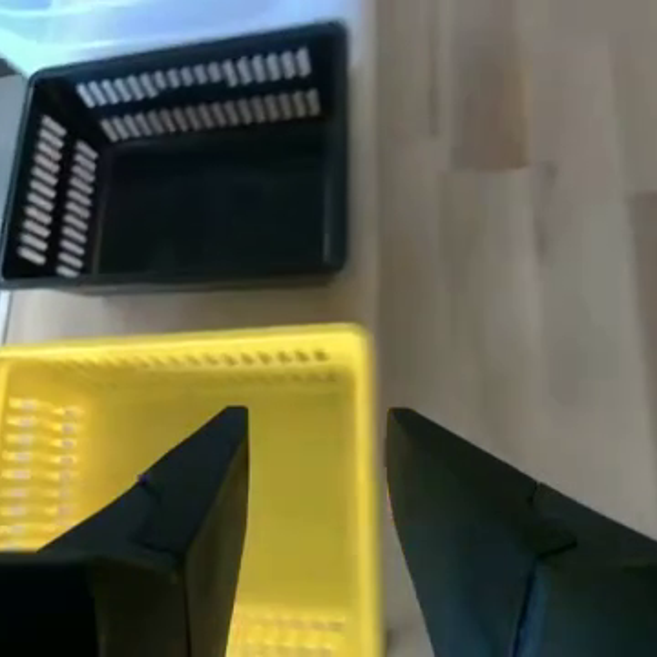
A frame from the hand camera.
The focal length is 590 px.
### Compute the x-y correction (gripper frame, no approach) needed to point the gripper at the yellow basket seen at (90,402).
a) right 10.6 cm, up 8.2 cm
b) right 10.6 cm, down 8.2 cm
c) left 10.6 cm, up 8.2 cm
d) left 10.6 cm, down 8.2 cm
d

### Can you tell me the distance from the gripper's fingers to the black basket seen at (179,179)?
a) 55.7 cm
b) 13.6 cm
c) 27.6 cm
c

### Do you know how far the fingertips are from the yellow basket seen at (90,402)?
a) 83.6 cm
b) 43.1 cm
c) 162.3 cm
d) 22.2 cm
d

